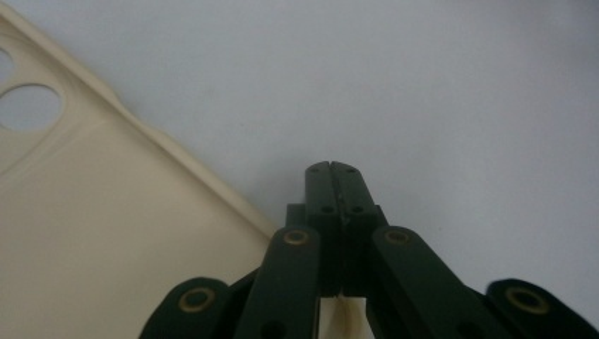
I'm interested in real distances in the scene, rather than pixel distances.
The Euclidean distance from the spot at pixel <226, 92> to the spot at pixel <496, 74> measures 15.5cm.
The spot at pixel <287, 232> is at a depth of 6.6cm.
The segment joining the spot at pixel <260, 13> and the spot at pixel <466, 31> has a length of 12.5cm.
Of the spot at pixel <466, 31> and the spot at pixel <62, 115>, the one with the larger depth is the spot at pixel <466, 31>.
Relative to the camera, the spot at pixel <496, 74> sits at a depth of 17.6cm.
